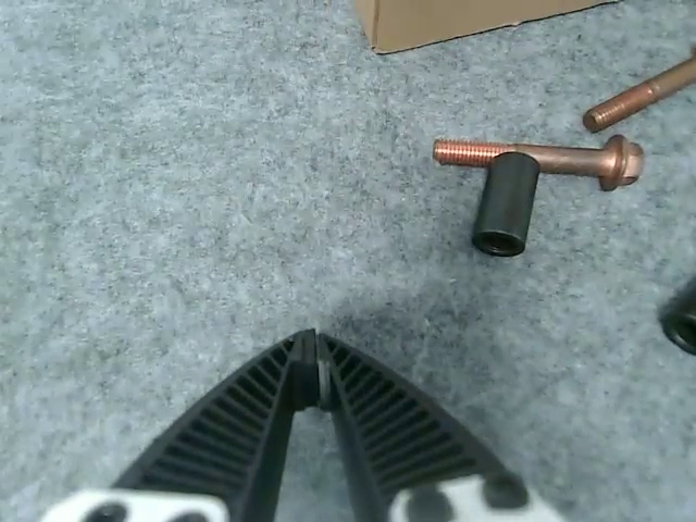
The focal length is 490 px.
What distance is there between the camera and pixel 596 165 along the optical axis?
0.16 m

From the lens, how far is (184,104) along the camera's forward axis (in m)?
0.18

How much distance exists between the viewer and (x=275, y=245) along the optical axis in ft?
0.52

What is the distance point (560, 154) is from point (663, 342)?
2.54 inches

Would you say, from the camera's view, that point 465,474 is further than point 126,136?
No

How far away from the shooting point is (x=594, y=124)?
0.17 metres

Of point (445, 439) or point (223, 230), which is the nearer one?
point (445, 439)

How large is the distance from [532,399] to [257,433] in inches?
3.35

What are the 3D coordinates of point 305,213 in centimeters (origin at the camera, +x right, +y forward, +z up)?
(-1.1, 16.3, 1.4)

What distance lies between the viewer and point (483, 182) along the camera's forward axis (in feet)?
0.55

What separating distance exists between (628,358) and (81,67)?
0.21 metres

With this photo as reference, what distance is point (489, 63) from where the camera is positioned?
7.17 inches

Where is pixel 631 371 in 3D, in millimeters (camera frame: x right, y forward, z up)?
(85, 144, -34)

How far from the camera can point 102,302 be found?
152 mm

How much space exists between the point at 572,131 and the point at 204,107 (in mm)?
130

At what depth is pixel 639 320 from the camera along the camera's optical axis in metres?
0.15
